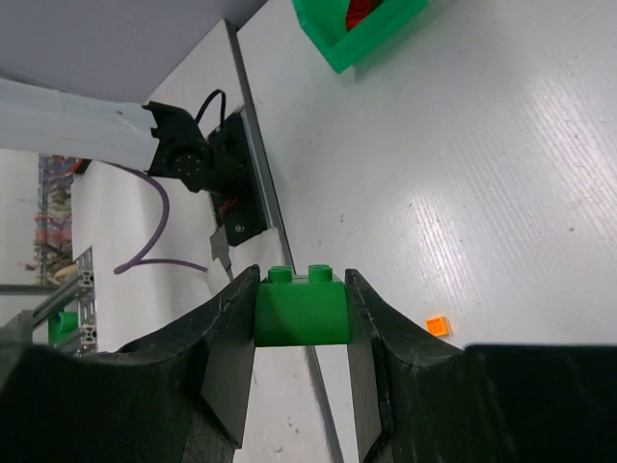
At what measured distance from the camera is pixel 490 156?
350 millimetres

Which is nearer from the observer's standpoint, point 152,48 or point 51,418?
point 51,418

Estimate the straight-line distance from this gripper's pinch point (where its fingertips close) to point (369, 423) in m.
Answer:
0.080

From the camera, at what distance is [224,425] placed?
0.290 ft

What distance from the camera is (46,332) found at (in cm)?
87.8

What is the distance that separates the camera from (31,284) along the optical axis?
1.899 meters

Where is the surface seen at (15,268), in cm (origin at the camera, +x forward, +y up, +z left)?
(191.5, -20.1, 153.6)

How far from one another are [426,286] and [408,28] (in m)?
0.289

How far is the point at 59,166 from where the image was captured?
2.159 m

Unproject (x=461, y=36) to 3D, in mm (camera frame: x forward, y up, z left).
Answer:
(385, 198, -149)

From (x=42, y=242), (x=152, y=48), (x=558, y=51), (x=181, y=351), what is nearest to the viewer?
(x=181, y=351)

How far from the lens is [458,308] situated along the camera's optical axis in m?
0.346

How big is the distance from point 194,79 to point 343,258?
0.453m

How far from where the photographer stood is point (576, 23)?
12.74 inches

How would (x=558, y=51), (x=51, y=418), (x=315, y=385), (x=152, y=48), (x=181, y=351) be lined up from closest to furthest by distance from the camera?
(x=51, y=418), (x=181, y=351), (x=558, y=51), (x=315, y=385), (x=152, y=48)

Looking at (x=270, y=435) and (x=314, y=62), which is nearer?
(x=270, y=435)

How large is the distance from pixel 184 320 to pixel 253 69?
0.564 meters

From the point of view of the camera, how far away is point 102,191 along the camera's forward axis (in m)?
0.829

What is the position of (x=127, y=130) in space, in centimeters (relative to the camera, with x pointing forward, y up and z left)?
(40.1, 10.5, 20.1)

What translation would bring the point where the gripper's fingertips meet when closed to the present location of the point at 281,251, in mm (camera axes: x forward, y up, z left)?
(333, -9, 38)

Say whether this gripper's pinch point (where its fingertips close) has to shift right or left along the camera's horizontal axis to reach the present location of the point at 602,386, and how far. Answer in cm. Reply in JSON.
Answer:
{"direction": "right", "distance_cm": 2.9}

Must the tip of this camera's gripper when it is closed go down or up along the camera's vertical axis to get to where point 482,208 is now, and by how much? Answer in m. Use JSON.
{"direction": "up", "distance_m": 0.037}

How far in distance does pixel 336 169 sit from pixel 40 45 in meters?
0.541

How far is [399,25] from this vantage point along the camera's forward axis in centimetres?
40.7

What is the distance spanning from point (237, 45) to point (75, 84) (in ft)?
1.057

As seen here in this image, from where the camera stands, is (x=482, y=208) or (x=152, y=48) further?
(x=152, y=48)

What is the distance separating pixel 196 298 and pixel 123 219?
288mm
